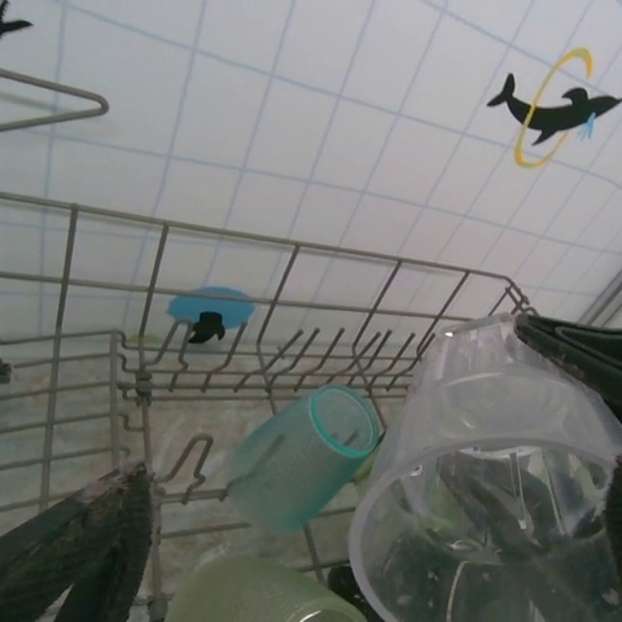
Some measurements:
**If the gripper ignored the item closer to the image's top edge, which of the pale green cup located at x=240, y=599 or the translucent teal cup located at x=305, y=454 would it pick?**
The pale green cup

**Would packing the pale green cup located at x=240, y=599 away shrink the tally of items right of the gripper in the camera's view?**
No

